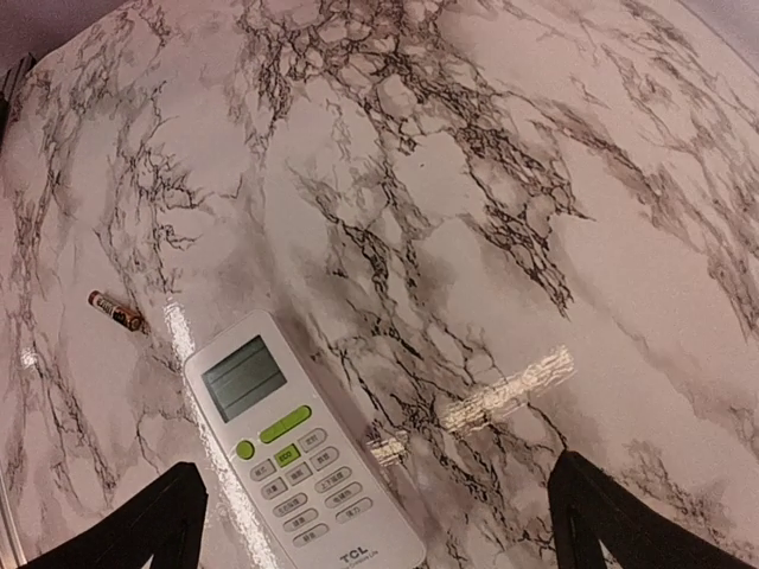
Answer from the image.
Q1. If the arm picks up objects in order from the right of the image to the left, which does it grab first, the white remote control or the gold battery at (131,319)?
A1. the white remote control

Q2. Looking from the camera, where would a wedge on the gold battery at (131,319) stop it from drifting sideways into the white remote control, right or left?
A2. right

